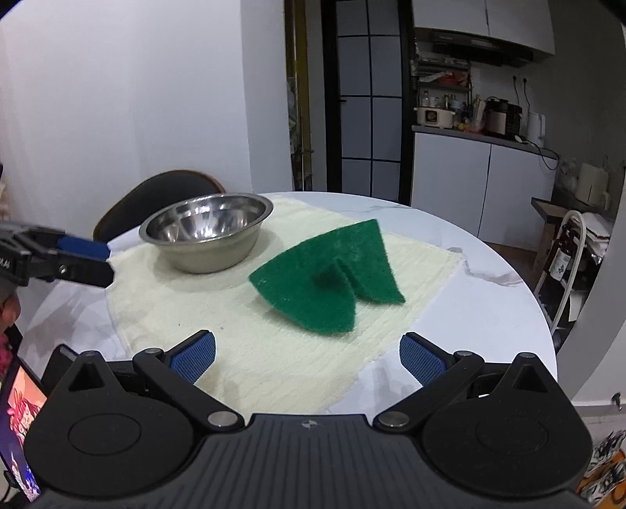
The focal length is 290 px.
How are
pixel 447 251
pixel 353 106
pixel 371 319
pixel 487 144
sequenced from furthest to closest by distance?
pixel 353 106 > pixel 487 144 > pixel 447 251 > pixel 371 319

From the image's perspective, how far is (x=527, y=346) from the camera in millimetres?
160

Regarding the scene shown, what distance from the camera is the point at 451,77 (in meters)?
1.347

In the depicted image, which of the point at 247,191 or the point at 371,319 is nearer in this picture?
the point at 371,319

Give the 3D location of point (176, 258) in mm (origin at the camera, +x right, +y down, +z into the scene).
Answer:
(-119, -7, 239)

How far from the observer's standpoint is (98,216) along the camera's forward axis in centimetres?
64.9

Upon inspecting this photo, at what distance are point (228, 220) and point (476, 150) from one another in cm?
146.2

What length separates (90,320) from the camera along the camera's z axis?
201 millimetres

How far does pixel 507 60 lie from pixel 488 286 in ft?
5.836

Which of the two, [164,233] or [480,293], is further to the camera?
[164,233]

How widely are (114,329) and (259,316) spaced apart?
12.1cm

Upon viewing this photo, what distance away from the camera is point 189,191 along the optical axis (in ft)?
2.109

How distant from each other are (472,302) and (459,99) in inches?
69.16

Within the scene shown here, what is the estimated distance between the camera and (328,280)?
0.207 meters

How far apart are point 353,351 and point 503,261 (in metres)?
0.202

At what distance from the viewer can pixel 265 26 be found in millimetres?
546

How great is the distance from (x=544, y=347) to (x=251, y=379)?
201mm

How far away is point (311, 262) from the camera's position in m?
0.216

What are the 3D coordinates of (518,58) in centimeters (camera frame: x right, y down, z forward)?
(113.1, -114.3, 98.3)

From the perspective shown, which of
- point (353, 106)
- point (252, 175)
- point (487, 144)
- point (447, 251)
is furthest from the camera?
point (353, 106)

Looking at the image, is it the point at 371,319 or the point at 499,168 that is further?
the point at 499,168

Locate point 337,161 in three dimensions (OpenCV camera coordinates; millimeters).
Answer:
(184, -752, 2008)

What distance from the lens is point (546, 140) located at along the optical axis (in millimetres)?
1214
